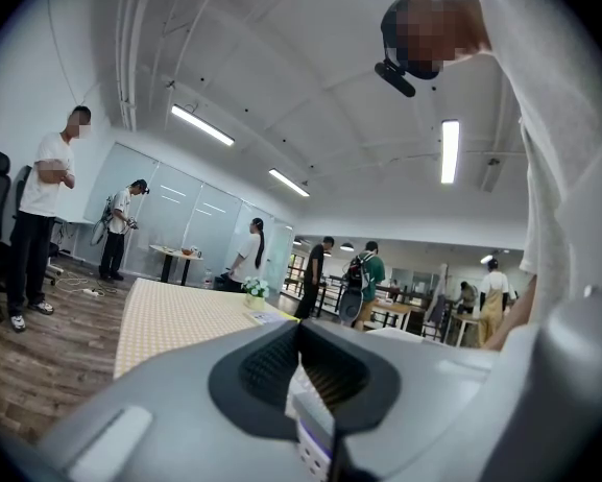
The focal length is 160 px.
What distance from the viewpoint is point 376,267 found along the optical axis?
2.00 meters

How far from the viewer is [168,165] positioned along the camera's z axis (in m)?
2.45

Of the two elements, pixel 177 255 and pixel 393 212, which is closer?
pixel 177 255

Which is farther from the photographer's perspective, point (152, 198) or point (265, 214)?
point (265, 214)

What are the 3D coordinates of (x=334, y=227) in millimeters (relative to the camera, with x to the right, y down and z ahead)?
(954, -372, 4435)

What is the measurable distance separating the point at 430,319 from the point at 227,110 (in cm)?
533.9

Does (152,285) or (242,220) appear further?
(242,220)

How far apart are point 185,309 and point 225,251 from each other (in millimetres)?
3238

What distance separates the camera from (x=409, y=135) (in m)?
2.22

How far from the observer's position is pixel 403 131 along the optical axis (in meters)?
2.22

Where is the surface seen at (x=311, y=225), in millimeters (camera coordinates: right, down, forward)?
(333, -481, 4957)

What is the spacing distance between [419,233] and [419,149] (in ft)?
5.73

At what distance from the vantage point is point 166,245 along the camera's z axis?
257.5cm

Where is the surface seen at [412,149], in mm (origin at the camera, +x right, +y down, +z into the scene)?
(2218, -1795, 2498)

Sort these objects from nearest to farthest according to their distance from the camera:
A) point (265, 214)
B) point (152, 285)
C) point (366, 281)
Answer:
point (152, 285)
point (366, 281)
point (265, 214)

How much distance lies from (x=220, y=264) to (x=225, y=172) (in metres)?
2.23

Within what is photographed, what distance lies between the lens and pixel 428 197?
303.9cm

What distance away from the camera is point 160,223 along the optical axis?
246.6 cm

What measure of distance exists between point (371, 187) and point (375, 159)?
37.99 inches

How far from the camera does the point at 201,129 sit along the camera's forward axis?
2.83 meters

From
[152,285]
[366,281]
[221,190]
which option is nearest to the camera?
[152,285]

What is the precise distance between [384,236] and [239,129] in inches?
161.87

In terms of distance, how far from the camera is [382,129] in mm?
2350
